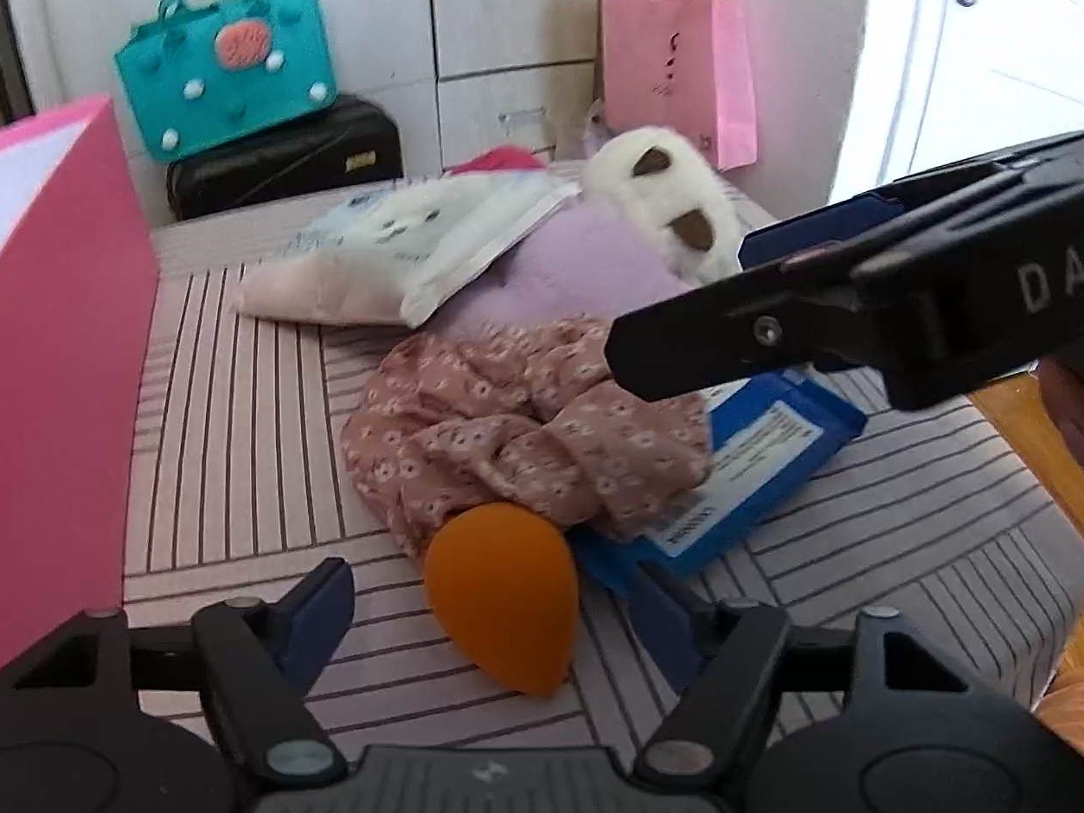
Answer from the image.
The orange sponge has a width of 0.040 m.
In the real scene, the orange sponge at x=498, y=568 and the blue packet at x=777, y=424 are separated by 0.126 m, point to point.
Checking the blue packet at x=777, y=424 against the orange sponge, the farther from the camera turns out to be the blue packet.
